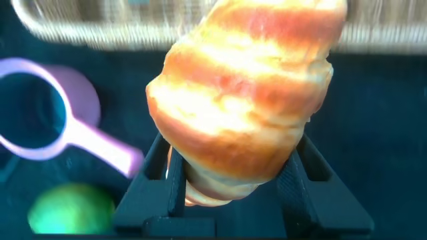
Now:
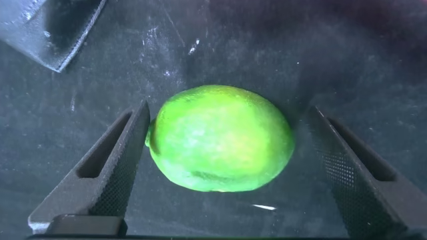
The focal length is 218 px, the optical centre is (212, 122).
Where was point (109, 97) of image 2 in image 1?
[27, 191]
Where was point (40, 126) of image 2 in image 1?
out of view
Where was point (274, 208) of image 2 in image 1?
out of view
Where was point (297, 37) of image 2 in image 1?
hidden
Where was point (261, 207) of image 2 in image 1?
out of view
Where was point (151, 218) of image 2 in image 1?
out of view
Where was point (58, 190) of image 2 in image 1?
on the gripper
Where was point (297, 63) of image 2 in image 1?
hidden
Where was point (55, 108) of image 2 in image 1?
out of view
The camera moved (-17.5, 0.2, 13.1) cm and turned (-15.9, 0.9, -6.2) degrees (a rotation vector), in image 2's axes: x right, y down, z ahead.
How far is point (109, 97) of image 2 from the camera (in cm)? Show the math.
Match in image 1: (27, 191)
Lens distortion: small
Corrected for the turn = (27, 191) rotated by (15.9, -0.9, 6.2) degrees = (25, 109)
Disparity in x = 25 - 109 = -84 px
Pixels from centre = 25 - 212 = -187 px
Depth = (focal length · move right - pixels from centre · move ahead) / disparity = (218 · (-17.5) - (-187) · 13.1) / (-84) = (-3815 - (-2449.7)) / (-84) = -1365.3 / (-84) = 16.3 cm
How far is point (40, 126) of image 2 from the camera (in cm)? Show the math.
Match in image 1: out of view, so can't triangulate
Depth ≈ 17.5 cm
